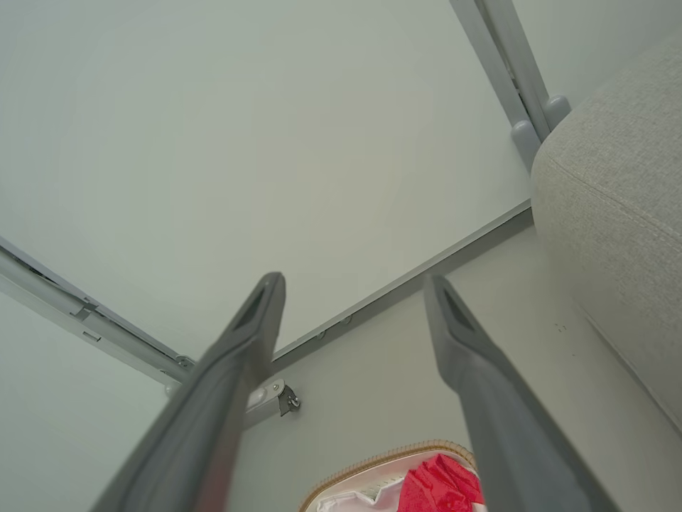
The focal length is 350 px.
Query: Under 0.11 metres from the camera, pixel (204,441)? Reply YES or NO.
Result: YES
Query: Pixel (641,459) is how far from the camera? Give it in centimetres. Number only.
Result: 40.0
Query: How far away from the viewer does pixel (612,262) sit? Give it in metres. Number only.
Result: 0.283
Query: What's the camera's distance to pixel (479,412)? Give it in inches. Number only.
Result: 2.8
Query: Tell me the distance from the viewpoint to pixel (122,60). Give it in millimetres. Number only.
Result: 545
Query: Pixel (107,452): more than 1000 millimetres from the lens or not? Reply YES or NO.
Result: NO
